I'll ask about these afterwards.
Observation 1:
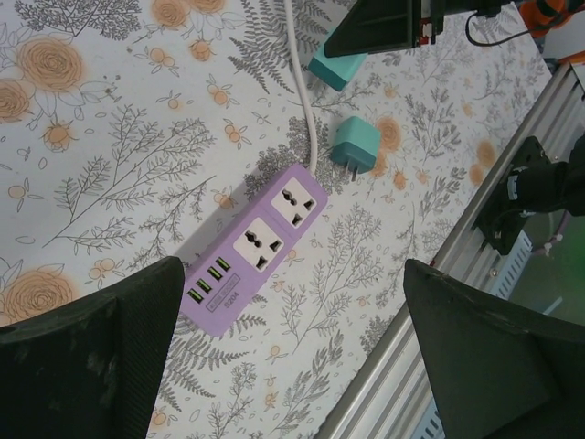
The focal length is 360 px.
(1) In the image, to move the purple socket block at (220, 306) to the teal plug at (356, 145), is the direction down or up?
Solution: Up.
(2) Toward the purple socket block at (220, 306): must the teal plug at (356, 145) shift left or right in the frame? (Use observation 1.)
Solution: Left.
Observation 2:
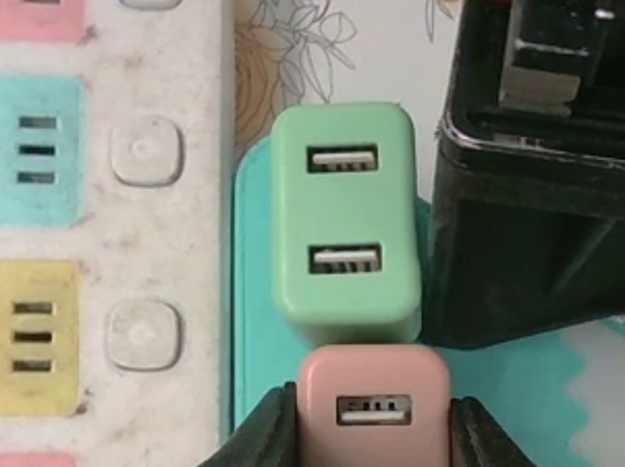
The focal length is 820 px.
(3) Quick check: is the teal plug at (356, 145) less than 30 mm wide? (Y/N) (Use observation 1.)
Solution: N.
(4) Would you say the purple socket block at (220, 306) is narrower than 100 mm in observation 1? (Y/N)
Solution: Y.
